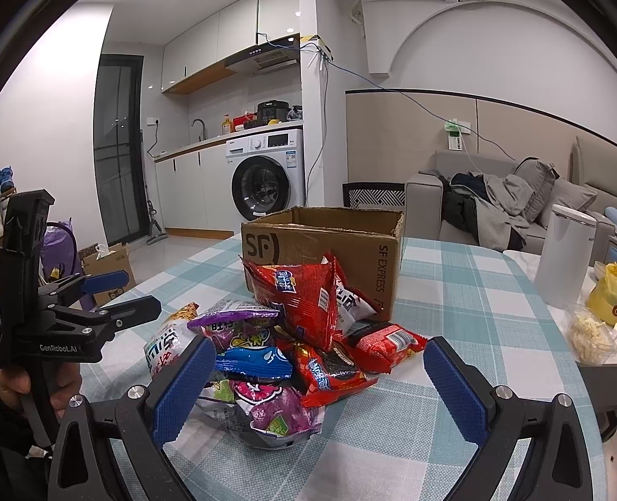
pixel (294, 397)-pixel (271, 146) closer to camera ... pixel (294, 397)
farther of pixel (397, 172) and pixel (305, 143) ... pixel (397, 172)
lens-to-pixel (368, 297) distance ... 27.2 cm
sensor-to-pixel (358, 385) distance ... 19.0 cm
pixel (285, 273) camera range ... 21.8 cm
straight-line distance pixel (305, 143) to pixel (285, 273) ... 176.3 cm
